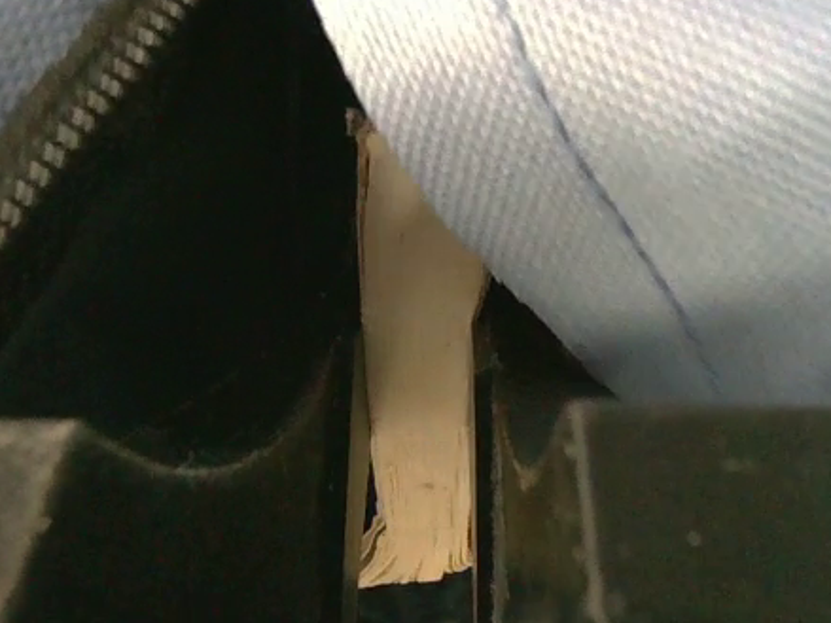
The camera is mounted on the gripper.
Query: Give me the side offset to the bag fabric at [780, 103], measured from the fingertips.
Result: 0.035 metres right.
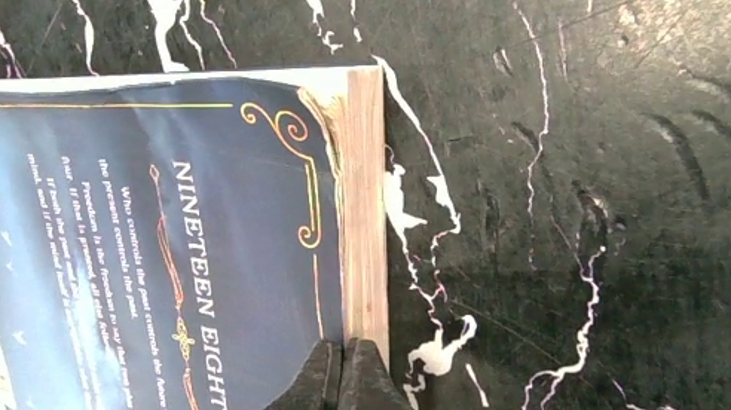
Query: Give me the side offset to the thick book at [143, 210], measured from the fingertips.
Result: 0.055 metres left.
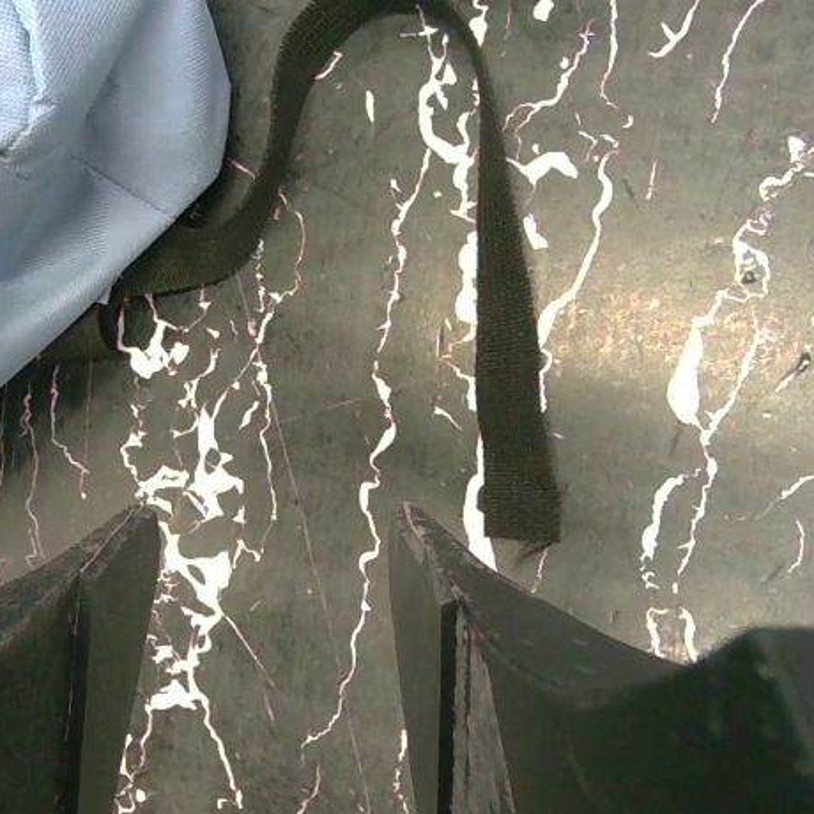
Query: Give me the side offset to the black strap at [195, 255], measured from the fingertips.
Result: 0.030 metres left.
